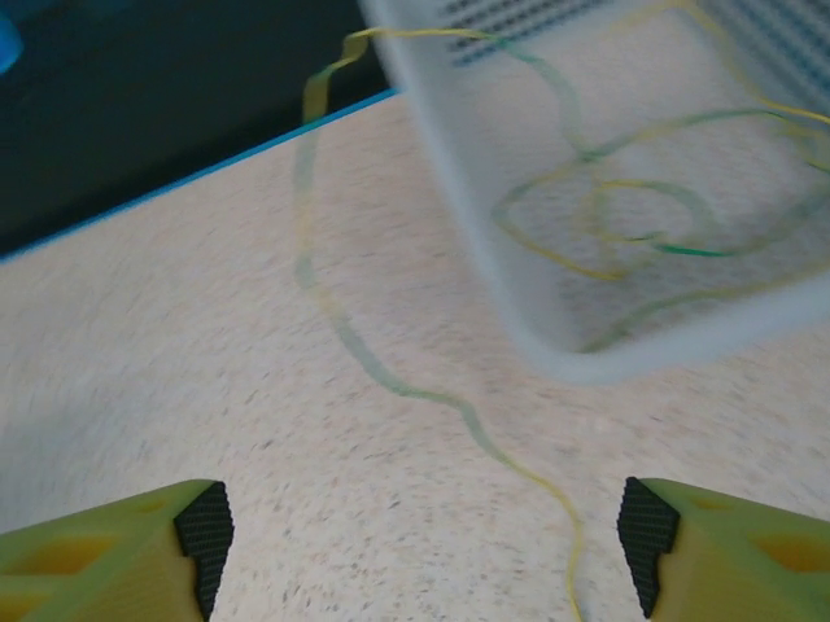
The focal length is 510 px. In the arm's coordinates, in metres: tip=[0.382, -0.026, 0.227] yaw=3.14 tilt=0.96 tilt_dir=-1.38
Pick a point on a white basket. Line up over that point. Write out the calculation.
White basket: pixel (485, 110)
Going straight down, the gripper lands at: (530, 552)
Error right in the image: about 0.000 m
Error up in the image: about 0.323 m
Image right, in the arm's axes = (cos(yaw), sin(yaw)) = (cos(3.14), sin(3.14)) = (-1.000, 0.002)
Image up, in the arm's axes = (-sin(yaw), cos(yaw)) = (-0.002, -1.000)
Move = error right * image right + error up * image up = 0.000 * (-1.000, 0.002) + 0.323 * (-0.002, -1.000) = (-0.001, -0.323) m
New position = tip + move = (0.382, -0.026) + (-0.001, -0.323) = (0.381, -0.349) m
Distance to move = sqrt((-0.001)^2 + (-0.323)^2) = 0.323 m
Lined up before the move (within 0.02 m)? 0.323 >= 0.02, so no
